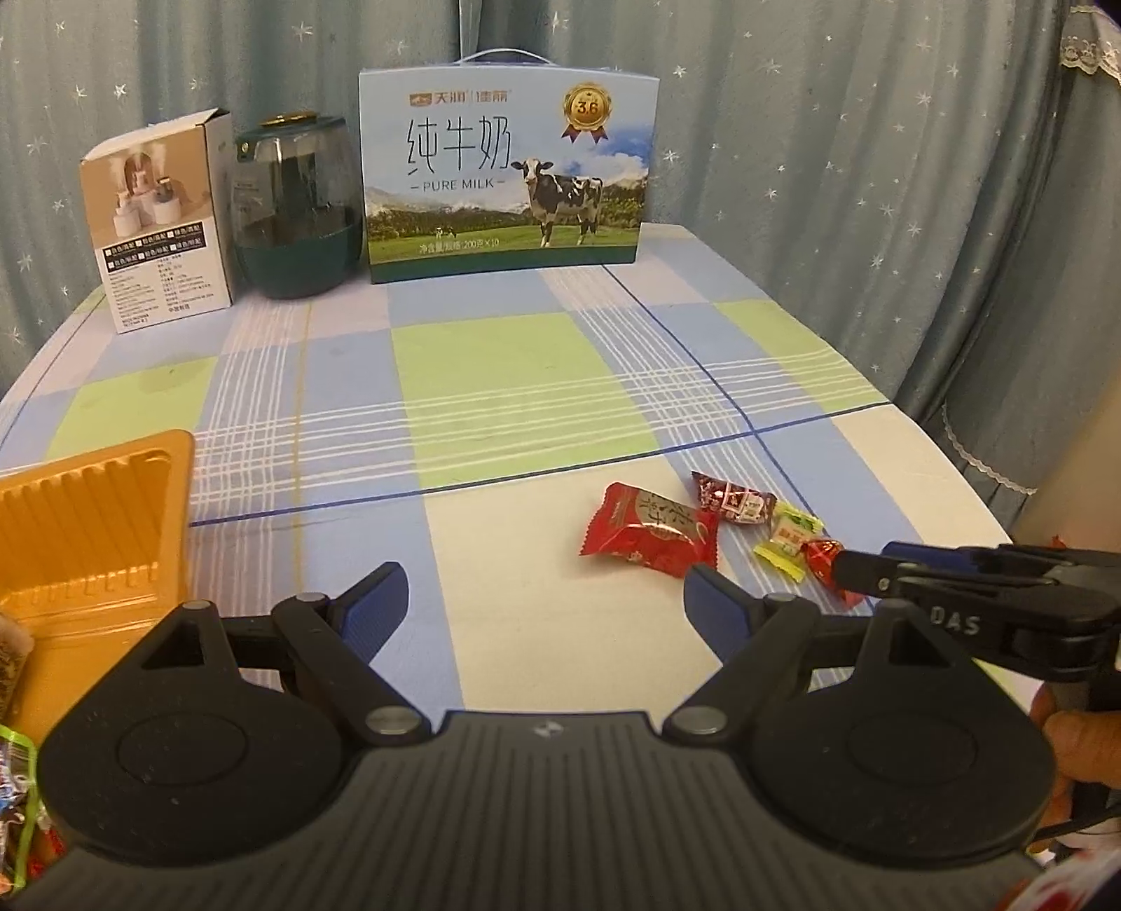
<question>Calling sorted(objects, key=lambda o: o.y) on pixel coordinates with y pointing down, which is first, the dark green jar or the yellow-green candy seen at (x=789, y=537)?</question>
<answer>the dark green jar</answer>
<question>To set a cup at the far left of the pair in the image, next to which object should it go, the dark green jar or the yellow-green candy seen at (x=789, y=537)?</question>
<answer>the dark green jar</answer>
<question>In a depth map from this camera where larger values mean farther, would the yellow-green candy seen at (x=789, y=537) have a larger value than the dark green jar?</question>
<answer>no</answer>
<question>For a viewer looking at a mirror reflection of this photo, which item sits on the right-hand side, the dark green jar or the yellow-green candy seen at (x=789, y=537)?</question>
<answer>the dark green jar</answer>
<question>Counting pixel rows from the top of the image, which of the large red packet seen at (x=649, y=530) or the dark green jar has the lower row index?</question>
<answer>the dark green jar</answer>
